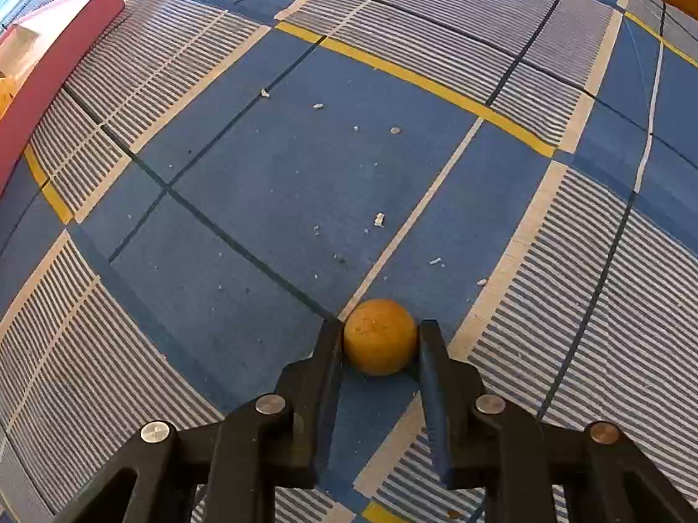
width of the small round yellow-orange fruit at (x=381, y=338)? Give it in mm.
Side to side, the width of the small round yellow-orange fruit at (x=381, y=338) is about 21 mm.
